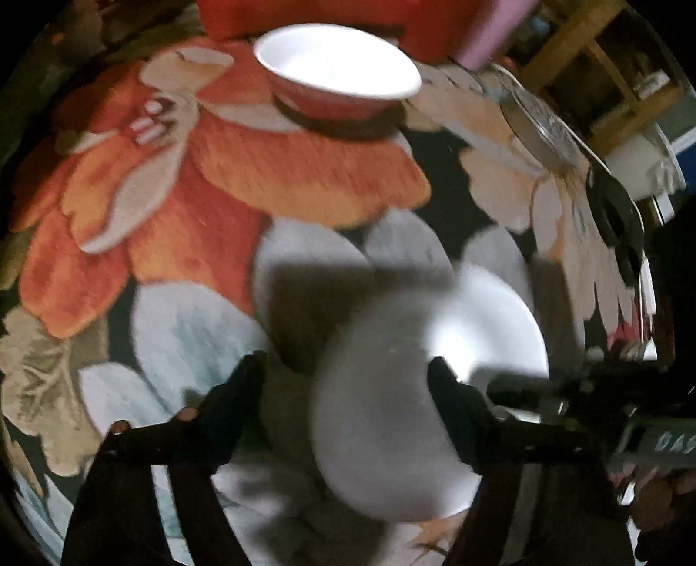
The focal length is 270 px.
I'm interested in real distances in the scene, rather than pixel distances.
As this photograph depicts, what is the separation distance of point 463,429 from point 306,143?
0.575ft

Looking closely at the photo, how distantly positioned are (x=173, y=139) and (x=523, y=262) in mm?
277

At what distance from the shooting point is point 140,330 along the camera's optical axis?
0.11m

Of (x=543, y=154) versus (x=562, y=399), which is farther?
(x=543, y=154)

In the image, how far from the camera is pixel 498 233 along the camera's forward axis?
0.18 metres

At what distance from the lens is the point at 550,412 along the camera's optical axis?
0.08 metres

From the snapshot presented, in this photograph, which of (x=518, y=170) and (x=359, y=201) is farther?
(x=518, y=170)

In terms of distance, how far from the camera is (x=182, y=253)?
12.1 cm

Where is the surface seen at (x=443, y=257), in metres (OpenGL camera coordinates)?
(0.061, 0.021, -0.161)

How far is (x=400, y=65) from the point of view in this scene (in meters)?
0.14

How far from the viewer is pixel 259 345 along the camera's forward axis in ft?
0.40

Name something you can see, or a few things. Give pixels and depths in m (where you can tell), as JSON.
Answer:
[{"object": "red cushion", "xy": [330, 13]}, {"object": "flowered rug", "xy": [244, 173], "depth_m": 0.139}]

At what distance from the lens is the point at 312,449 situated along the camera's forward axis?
0.12 meters

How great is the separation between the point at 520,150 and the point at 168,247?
1.123 ft

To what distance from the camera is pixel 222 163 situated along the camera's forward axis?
0.14 metres

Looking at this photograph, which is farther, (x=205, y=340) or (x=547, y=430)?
(x=205, y=340)

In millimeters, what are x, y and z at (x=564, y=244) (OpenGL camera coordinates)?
(232, 49, -213)

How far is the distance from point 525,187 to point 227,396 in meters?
0.29
